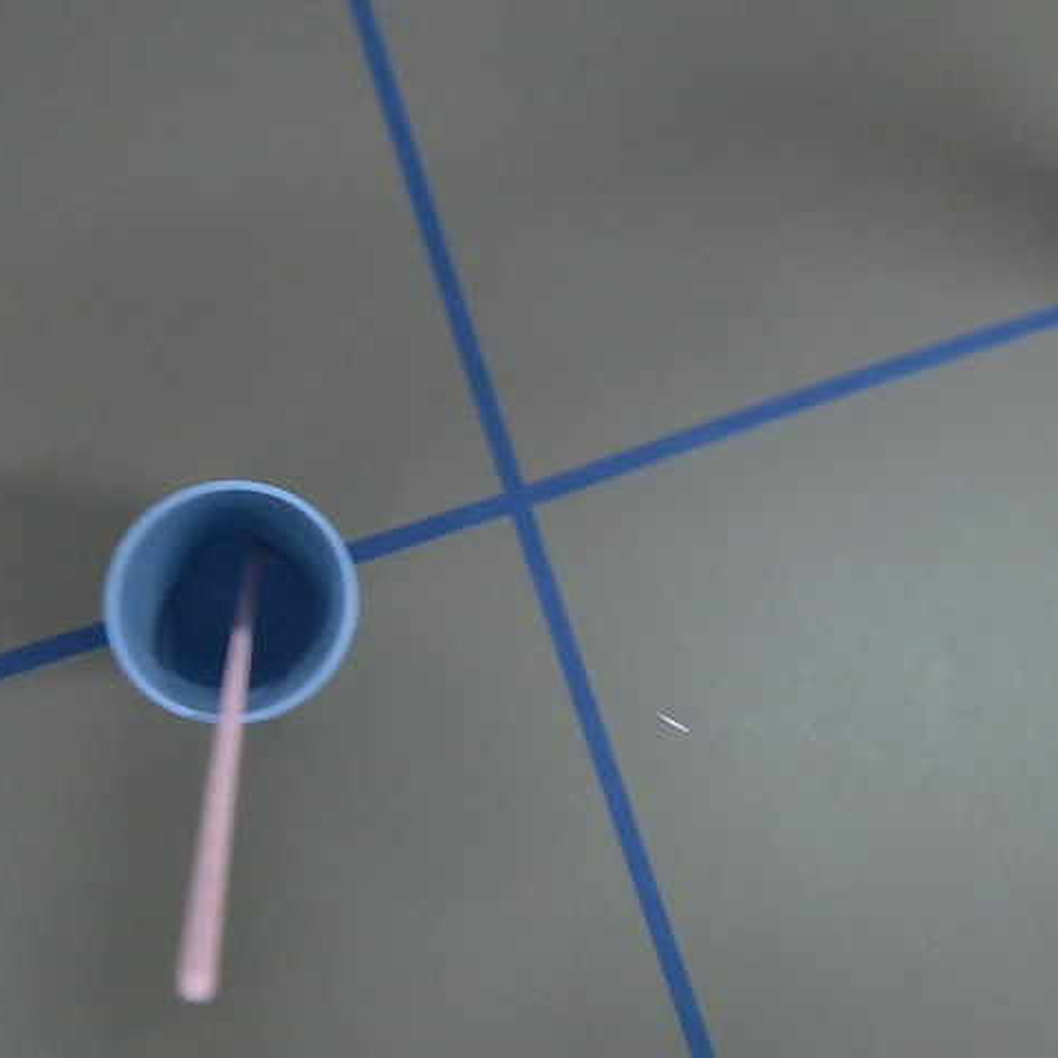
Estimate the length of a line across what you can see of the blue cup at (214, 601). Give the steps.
Actual span ~ 8.0 cm
Edge pixels: (104, 601), (358, 601)
Apparent span = 358 - 104 = 254 px
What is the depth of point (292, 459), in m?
0.439
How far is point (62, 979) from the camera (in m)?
0.407
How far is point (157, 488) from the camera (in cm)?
42.8
